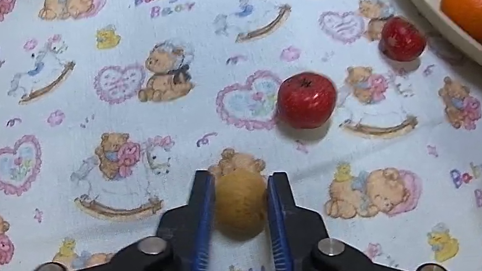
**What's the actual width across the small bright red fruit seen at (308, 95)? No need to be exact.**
Approx. 3cm

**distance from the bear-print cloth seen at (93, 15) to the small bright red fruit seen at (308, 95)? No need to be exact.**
Approx. 14cm

